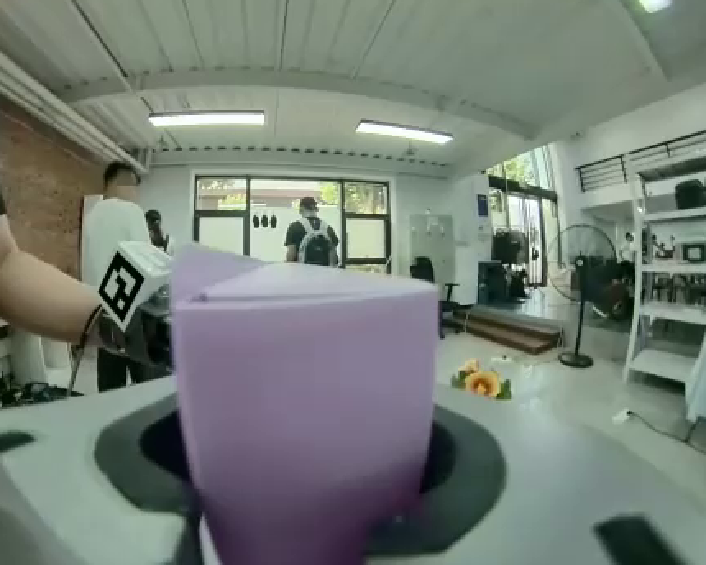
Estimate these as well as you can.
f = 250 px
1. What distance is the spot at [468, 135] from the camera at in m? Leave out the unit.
3.23
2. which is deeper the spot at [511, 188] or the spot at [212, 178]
spot at [511, 188]
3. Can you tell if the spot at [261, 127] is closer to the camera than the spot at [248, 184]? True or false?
True
